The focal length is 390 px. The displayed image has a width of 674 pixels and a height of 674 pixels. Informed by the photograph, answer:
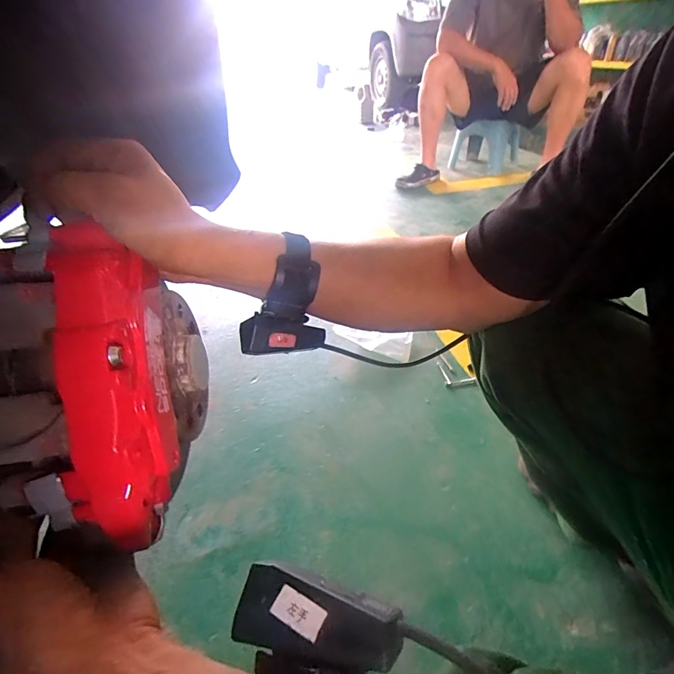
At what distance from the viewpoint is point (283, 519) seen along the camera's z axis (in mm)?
591

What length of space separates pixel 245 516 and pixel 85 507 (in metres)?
0.39

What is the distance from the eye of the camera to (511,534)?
561mm

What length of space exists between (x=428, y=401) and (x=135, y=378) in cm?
60.5

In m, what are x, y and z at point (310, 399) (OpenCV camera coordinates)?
(-0.053, 0.123, 0.777)

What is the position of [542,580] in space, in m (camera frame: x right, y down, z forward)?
(0.267, 0.317, 0.510)

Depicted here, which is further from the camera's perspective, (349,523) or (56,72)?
(349,523)

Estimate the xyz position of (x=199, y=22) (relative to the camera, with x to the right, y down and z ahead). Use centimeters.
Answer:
(-10.0, -22.9, 28.5)

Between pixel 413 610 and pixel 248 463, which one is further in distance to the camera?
pixel 248 463

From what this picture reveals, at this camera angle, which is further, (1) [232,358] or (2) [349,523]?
(1) [232,358]

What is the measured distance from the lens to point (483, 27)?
1472 millimetres

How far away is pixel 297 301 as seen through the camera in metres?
0.33

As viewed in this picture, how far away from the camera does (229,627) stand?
0.48 meters

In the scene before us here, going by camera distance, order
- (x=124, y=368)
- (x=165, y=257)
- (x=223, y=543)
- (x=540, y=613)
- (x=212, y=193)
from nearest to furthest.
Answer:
(x=124, y=368)
(x=165, y=257)
(x=540, y=613)
(x=223, y=543)
(x=212, y=193)

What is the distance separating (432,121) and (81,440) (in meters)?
1.79

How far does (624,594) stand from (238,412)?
2.099ft

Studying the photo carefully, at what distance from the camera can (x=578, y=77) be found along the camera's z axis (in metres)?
1.43

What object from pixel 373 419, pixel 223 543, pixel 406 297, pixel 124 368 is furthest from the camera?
pixel 373 419

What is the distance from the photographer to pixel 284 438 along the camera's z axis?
0.71 meters

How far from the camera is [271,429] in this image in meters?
0.73

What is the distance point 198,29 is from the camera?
29.4 centimetres

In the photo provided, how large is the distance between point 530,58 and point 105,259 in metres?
1.94

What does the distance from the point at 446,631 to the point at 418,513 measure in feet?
0.48
